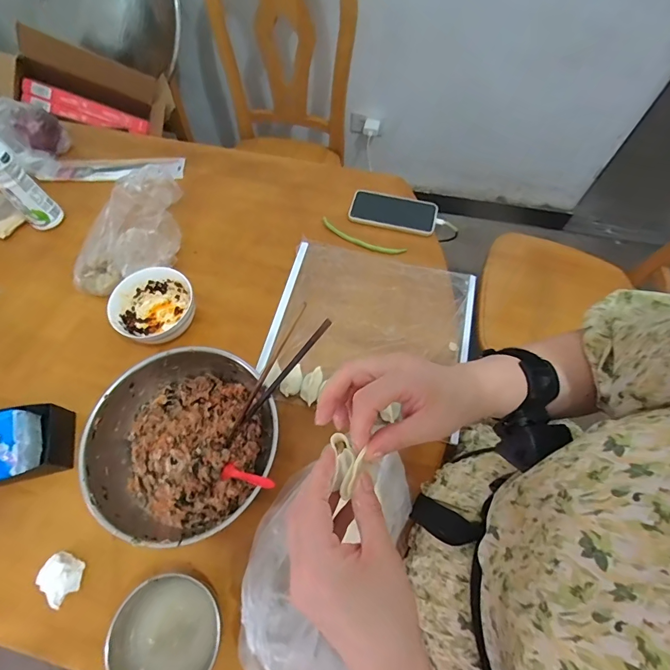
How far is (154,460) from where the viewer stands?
507mm

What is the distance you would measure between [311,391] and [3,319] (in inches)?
21.08

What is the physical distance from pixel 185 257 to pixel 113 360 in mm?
217

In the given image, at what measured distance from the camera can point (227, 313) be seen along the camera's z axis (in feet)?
2.18

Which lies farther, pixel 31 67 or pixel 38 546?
pixel 31 67

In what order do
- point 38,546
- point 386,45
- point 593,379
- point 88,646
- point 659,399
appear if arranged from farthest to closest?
point 386,45 > point 38,546 > point 88,646 > point 593,379 > point 659,399

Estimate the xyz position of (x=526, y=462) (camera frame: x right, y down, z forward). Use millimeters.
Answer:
(151, 100, 303)

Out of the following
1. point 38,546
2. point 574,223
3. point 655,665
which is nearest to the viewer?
point 655,665

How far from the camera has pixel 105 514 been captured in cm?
43.8

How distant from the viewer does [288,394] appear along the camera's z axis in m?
0.55

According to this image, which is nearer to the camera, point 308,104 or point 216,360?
point 216,360

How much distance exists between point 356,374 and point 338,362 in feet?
1.07

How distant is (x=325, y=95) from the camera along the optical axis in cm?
119.4

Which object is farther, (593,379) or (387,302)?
(387,302)

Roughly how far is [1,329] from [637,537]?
837mm

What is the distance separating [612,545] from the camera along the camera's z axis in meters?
0.21

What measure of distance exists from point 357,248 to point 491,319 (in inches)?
20.20

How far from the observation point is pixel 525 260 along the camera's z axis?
3.747 ft

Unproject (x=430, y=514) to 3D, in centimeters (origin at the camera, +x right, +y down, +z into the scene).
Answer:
(10.4, 19.7, 42.2)

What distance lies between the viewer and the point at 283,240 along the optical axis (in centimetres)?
71.4

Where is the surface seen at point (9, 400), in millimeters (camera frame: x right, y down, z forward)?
(-486, 97, 573)

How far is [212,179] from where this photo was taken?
781 millimetres

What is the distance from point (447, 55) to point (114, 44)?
3.085 feet
